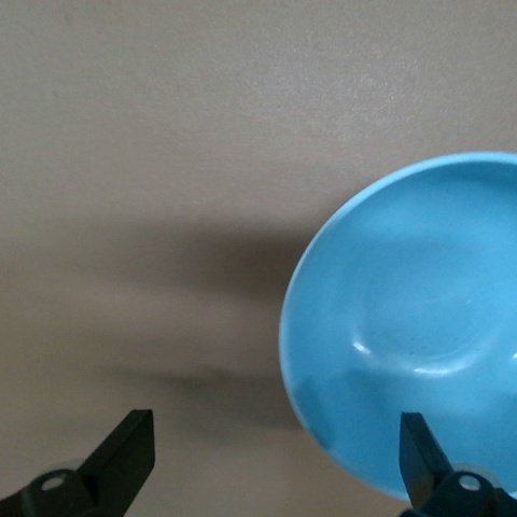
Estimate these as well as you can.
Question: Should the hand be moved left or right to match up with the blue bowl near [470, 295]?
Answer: Right

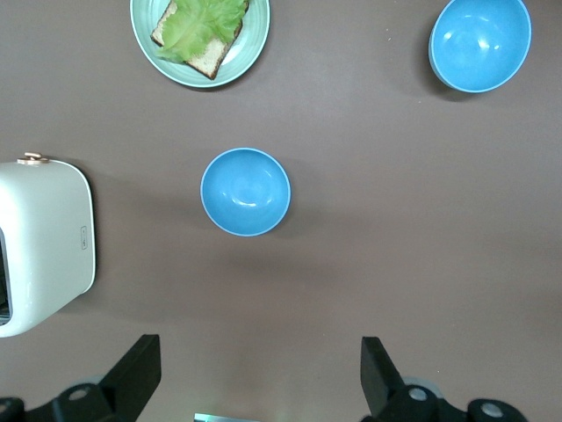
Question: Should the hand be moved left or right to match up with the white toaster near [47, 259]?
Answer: Left

